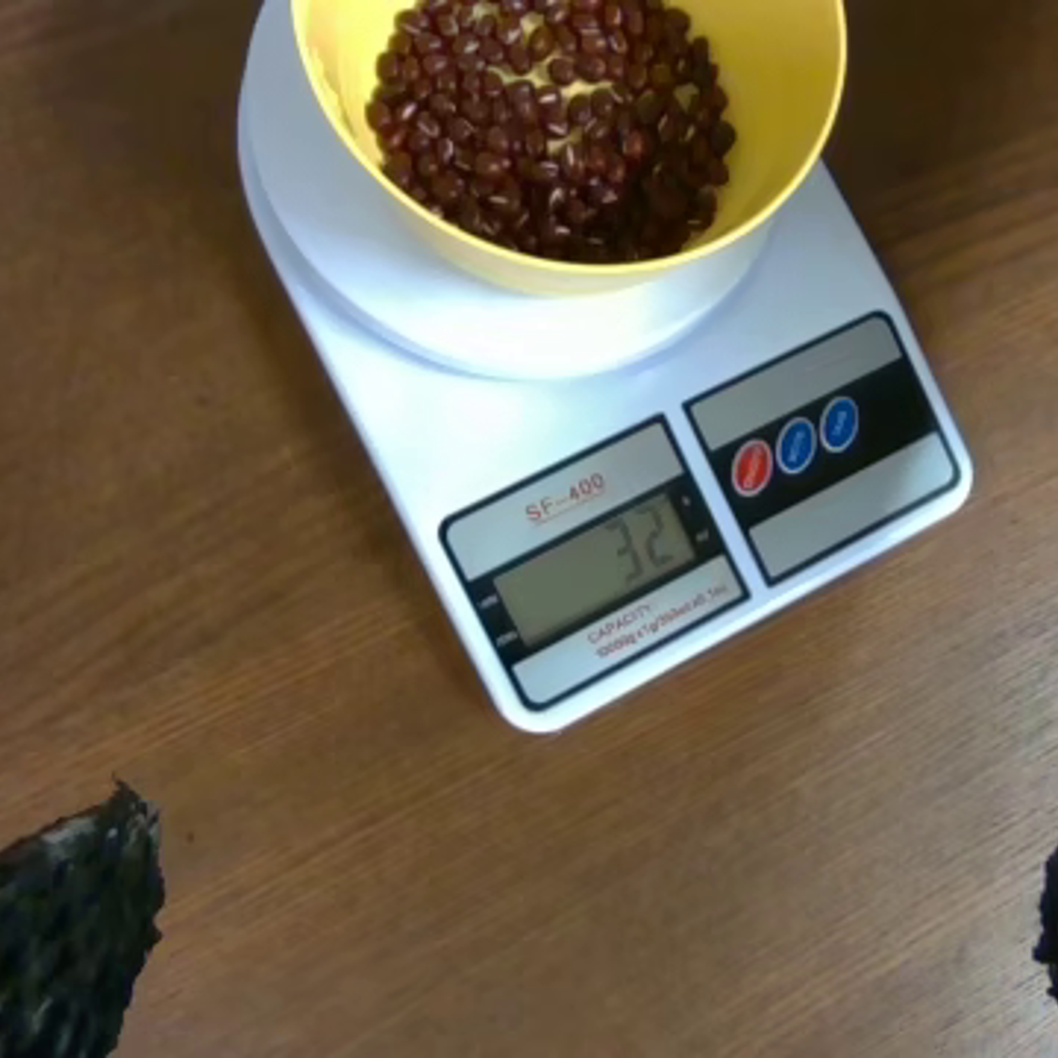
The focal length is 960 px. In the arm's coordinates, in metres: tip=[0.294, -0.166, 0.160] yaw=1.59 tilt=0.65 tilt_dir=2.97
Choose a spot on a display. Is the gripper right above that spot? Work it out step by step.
Display: pixel (627, 553)
Spot straight below the gripper: (527, 761)
Error right in the image ≈ 0.024 m
Error up in the image ≈ 0.055 m
Image right, in the arm's axes = (cos(yaw), sin(yaw)) = (cos(1.59), sin(1.59)) = (-0.019, 1.000)
Image up, in the arm's axes = (-sin(yaw), cos(yaw)) = (-1.000, -0.019)
Move = error right · image right + error up · image up = 0.024 · (-0.019, 1.000) + 0.055 · (-1.000, -0.019) = (-0.055, 0.023) m
Target = tip + move = (0.294, -0.166) + (-0.055, 0.023) = (0.239, -0.143) m
Length of the move = √((-0.055)² + 0.023²) = 0.060 m
Lined up (within 0.02 m)? 0.060 ≥ 0.02, so no
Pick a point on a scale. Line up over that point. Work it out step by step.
Scale: pixel (665, 445)
Spot straight below the gripper: (527, 761)
Error right in the image ≈ 0.034 m
Error up in the image ≈ 0.084 m
Image right, in the arm's axes = (cos(yaw), sin(yaw)) = (cos(1.59), sin(1.59)) = (-0.019, 1.000)
Image up, in the arm's axes = (-sin(yaw), cos(yaw)) = (-1.000, -0.019)
Move = error right · image right + error up · image up = 0.034 · (-0.019, 1.000) + 0.084 · (-1.000, -0.019) = (-0.085, 0.032) m
Target = tip + move = (0.294, -0.166) + (-0.085, 0.032) = (0.209, -0.134) m
Length of the move = √((-0.085)² + 0.032²) = 0.091 m
Lined up to begin with (within 0.02 m)? 0.091 ≥ 0.02, so no
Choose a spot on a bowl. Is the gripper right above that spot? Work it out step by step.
Bowl: pixel (765, 83)
Spot straight below the gripper: (527, 761)
Error right in the image ≈ 0.051 m
Error up in the image ≈ 0.168 m
Image right, in the arm's axes = (cos(yaw), sin(yaw)) = (cos(1.59), sin(1.59)) = (-0.019, 1.000)
Image up, in the arm's axes = (-sin(yaw), cos(yaw)) = (-1.000, -0.019)
Move = error right · image right + error up · image up = 0.051 · (-0.019, 1.000) + 0.168 · (-1.000, -0.019) = (-0.169, 0.048) m
Target = tip + move = (0.294, -0.166) + (-0.169, 0.048) = (0.125, -0.118) m
Length of the move = √((-0.169)² + 0.048²) = 0.176 m
Lined up (within 0.02 m)? 0.176 ≥ 0.02, so no
